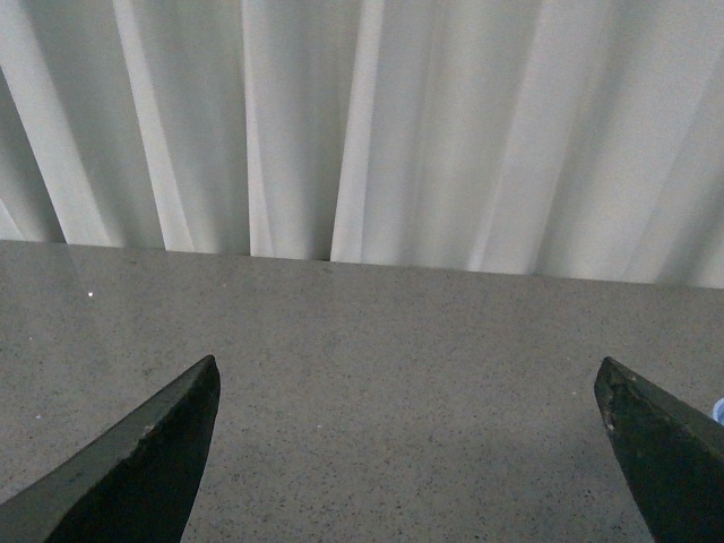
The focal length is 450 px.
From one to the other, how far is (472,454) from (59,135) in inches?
24.49

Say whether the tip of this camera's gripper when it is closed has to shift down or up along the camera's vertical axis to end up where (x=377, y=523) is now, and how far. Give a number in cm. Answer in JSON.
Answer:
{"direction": "down", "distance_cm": 16.3}

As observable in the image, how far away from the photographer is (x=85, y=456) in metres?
0.07

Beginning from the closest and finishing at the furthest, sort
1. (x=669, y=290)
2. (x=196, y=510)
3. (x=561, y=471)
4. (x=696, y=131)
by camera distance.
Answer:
1. (x=196, y=510)
2. (x=561, y=471)
3. (x=696, y=131)
4. (x=669, y=290)

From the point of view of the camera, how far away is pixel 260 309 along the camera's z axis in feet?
1.86

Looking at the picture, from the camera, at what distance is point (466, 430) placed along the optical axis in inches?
16.30

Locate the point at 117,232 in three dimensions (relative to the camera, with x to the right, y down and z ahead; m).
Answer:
(-0.372, -0.070, 0.682)

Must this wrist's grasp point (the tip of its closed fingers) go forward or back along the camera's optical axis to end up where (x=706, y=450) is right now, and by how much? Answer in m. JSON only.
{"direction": "back", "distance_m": 0.031}

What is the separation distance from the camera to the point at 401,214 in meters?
0.62

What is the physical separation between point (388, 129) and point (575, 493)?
42.3 centimetres

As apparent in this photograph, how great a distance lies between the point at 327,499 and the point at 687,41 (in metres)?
0.57

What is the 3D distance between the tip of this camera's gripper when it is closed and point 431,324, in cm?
45.5

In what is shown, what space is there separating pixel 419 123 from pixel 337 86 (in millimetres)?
114

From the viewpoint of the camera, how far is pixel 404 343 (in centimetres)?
51.8

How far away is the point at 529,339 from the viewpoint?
0.53 metres

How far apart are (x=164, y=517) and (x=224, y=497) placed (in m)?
0.31

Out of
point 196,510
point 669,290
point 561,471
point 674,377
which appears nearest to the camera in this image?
point 196,510

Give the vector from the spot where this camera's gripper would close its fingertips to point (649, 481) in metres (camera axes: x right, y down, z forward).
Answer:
(0.044, 0.016, -0.019)

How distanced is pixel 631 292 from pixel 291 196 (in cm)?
49.1

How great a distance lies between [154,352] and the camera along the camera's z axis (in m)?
0.49

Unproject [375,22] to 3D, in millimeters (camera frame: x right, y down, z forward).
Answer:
(14, -267, 467)

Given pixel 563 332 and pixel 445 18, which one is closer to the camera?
pixel 445 18

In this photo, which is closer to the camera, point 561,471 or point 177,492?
point 177,492

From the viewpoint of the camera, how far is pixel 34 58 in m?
0.52

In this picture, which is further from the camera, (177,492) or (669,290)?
(669,290)

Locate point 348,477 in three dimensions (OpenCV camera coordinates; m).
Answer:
(-0.010, 0.164, 0.369)

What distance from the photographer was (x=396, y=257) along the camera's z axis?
2.180ft
